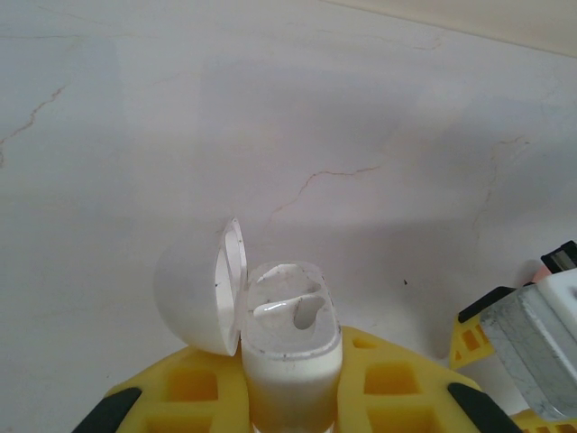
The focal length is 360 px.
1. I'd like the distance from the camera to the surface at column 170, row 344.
The depth is 20 centimeters.
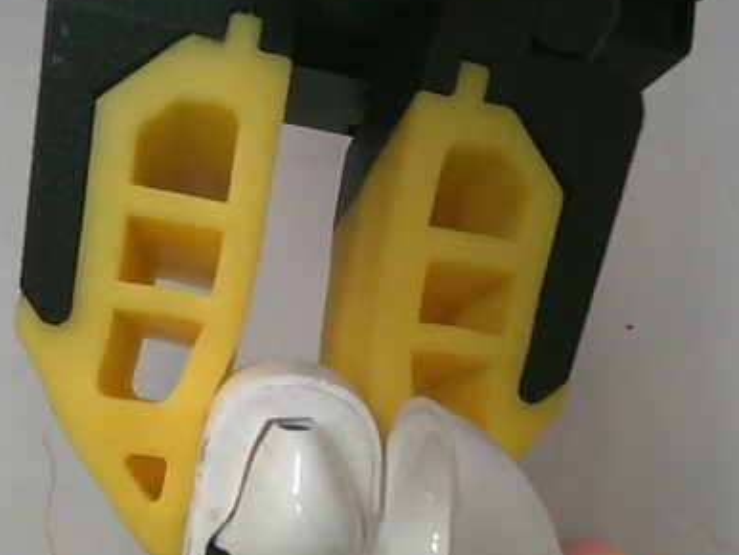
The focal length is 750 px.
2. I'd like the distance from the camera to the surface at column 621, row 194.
The depth is 9 centimeters.
